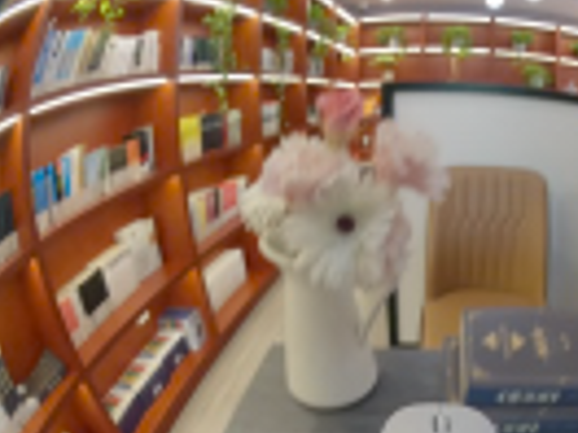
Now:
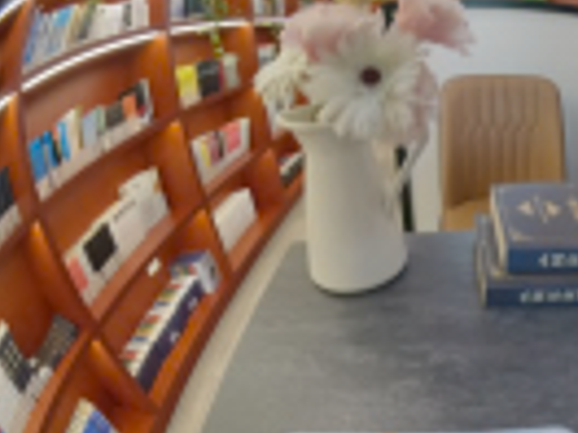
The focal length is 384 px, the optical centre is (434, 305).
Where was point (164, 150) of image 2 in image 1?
[162, 202]
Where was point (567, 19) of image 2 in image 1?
[561, 108]
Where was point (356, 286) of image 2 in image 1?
[329, 403]
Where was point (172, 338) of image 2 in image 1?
[155, 391]
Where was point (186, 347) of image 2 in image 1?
[168, 401]
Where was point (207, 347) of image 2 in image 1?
[189, 404]
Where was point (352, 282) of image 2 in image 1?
[325, 398]
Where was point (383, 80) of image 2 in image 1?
[356, 230]
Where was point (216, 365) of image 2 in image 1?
[196, 423]
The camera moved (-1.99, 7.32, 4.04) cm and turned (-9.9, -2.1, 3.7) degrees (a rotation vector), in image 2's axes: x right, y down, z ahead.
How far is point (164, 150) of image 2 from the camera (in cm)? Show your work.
Same point in image 1: (162, 202)
Lens distortion: too large to triangulate
Depth by eye ≈ 124.6 cm
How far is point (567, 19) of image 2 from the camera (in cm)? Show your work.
Same point in image 1: (561, 108)
Lens distortion: too large to triangulate
Depth by eye ≈ 100.7 cm
